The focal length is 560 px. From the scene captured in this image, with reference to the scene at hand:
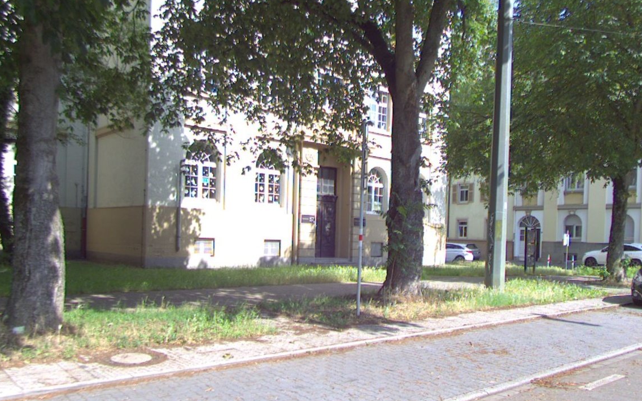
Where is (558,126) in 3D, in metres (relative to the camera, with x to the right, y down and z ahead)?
(7.70, -2.28, 18.61)

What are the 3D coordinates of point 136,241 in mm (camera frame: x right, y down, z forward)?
(-6890, 1482, 20673)

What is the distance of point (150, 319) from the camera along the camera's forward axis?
26.3 ft

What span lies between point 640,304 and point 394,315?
299 inches

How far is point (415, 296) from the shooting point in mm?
11225

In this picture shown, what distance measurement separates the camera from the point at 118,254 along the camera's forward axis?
2187 cm

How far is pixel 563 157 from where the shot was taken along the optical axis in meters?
20.0

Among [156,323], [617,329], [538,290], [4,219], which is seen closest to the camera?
[156,323]

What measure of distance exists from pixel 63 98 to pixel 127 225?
15.1 metres

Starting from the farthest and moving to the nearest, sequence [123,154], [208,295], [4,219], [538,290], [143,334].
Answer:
[123,154] > [4,219] > [538,290] > [208,295] > [143,334]

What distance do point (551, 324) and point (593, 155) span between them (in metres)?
11.5

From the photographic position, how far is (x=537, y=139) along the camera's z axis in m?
19.0

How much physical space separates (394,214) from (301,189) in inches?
523

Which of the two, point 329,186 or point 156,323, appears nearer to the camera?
point 156,323

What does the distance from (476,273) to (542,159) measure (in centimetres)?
489

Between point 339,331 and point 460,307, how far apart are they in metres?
3.67

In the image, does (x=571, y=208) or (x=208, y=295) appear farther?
(x=571, y=208)

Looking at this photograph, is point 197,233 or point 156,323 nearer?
point 156,323

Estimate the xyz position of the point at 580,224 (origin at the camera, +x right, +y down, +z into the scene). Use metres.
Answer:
(19.15, 1.77, 41.91)

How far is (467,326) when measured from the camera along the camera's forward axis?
9.11 meters

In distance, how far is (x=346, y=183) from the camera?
26967 millimetres

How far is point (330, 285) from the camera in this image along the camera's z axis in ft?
47.1

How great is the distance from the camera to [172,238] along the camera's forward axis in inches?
819
